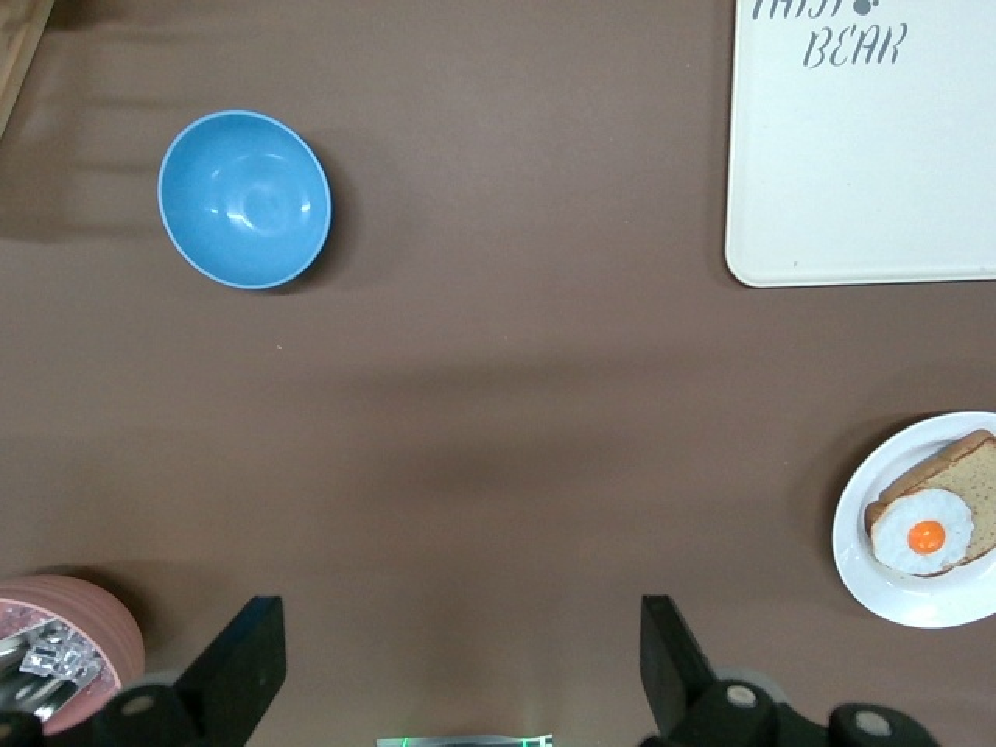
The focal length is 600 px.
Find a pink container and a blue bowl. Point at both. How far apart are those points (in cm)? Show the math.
Pink container: at (33, 598), depth: about 52.2 cm
Blue bowl: at (243, 185), depth: about 50.2 cm
Difference across the image: about 40.2 cm
Depth difference = 52.2 - 50.2 = 2.0 cm
Distance = sqrt(difference across the image^2 + depth difference^2) = sqrt(40.2^2 + 2.0^2) = 40.2 cm
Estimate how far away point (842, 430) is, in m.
0.569
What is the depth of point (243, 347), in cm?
54.6
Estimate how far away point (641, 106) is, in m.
0.501
